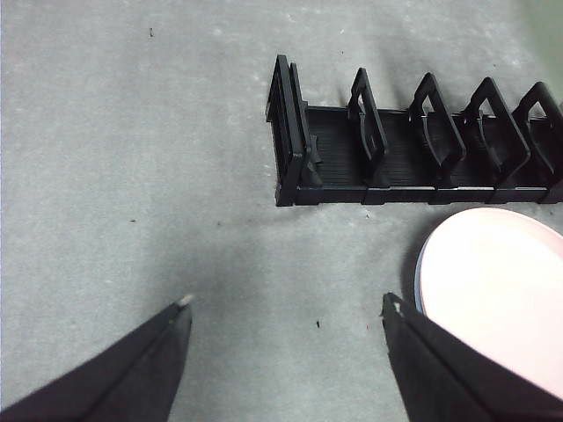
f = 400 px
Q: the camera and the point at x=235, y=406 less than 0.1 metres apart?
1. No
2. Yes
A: 1
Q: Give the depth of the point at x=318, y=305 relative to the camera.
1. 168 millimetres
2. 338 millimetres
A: 2
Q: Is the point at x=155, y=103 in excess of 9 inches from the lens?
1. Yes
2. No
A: 1
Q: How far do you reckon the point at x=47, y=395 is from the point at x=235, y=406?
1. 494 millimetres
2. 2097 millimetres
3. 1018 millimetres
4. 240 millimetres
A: 4
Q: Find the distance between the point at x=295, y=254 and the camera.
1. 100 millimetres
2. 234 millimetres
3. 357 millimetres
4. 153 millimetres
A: 3
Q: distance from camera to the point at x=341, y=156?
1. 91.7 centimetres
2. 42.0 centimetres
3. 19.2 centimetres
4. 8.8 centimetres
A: 2
